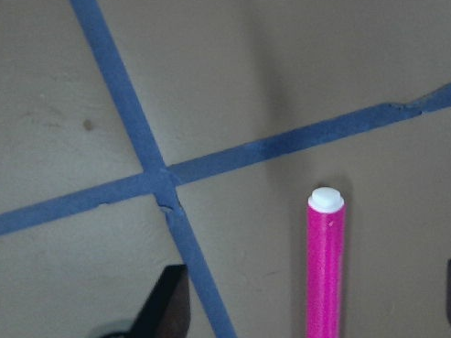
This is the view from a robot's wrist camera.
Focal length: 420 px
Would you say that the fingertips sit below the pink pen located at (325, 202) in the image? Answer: yes
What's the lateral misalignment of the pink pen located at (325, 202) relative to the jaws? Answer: 0.5cm right
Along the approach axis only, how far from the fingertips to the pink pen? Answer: approx. 2.0cm
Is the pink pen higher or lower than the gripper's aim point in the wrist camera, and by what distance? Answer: 2.2cm up
